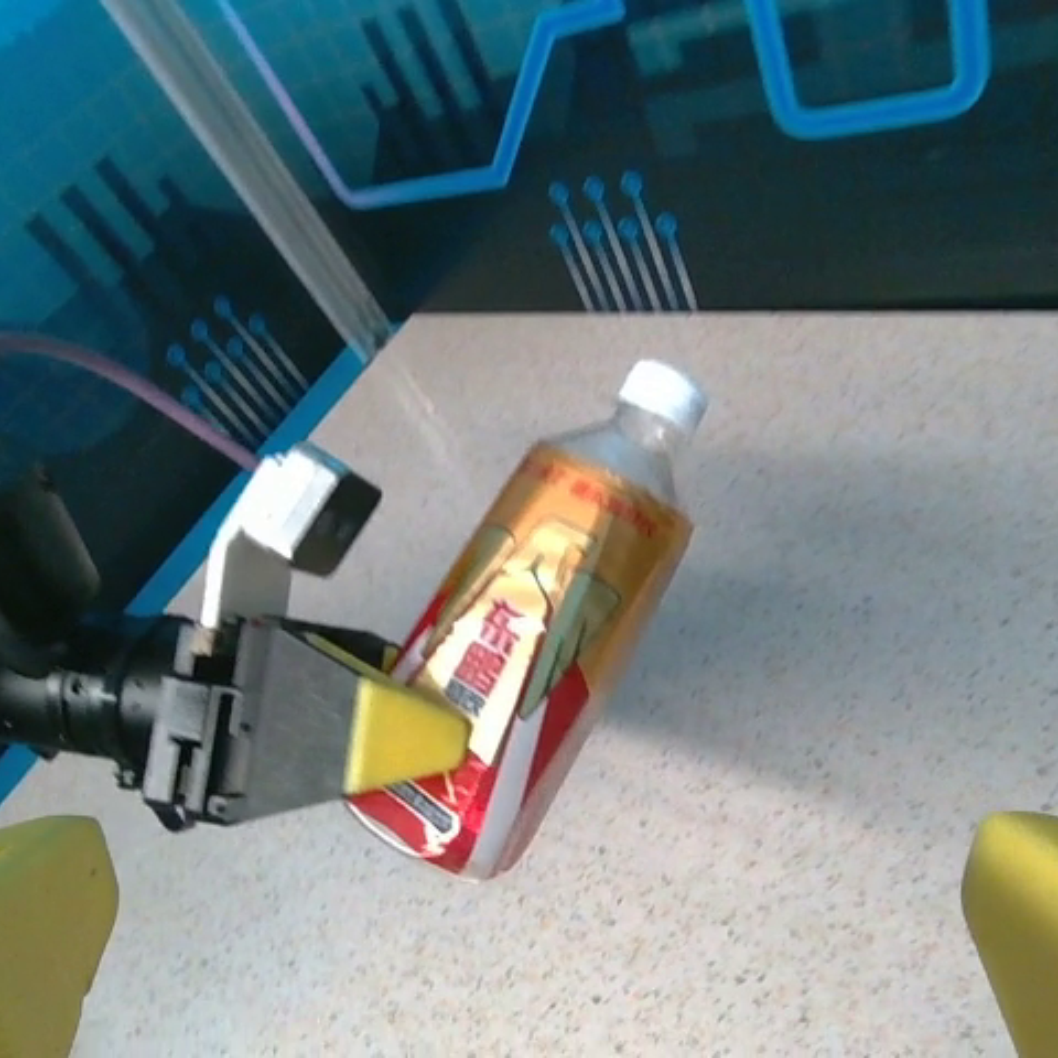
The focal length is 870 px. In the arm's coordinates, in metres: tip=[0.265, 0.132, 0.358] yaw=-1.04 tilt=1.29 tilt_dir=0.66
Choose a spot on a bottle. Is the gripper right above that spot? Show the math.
Bottle: at (554, 607)
Where the gripper would land: below the picture
Offset right in the picture ≈ -0.042 m
Offset up in the picture ≈ 0.140 m
Picture right, in the arm's axes = (cos(yaw), sin(yaw)) = (cos(-1.04), sin(-1.04)) = (0.506, -0.862)
Picture up, in the arm's axes = (-sin(yaw), cos(yaw)) = (0.862, 0.506)
Move = offset right × picture right + offset up × picture up = -0.042 × (0.506, -0.862) + 0.140 × (0.862, 0.506) = (0.099, 0.107) m
New position = tip + move = (0.265, 0.132) + (0.099, 0.107) = (0.364, 0.239) m
Distance to move = √(0.099² + 0.107²) = 0.146 m
Lined up (within 0.02 m)? 0.146 ≥ 0.02, so no
